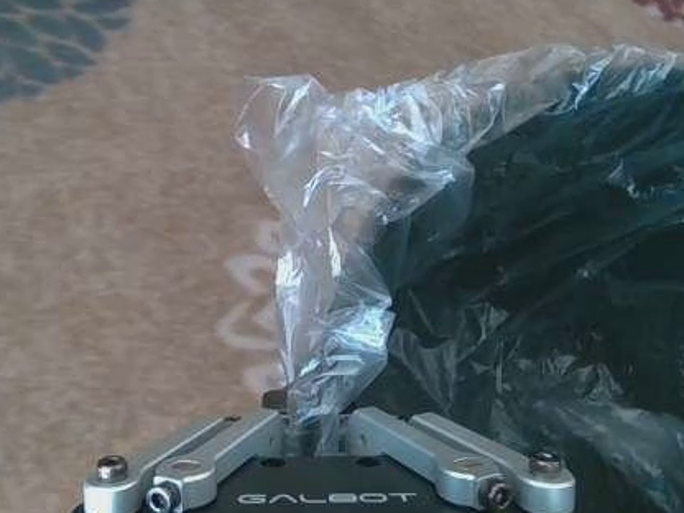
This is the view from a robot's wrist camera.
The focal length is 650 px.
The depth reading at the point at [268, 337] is 523 millimeters.
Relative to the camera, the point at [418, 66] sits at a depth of 729 millimeters.
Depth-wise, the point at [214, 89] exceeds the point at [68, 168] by 88 millimeters.
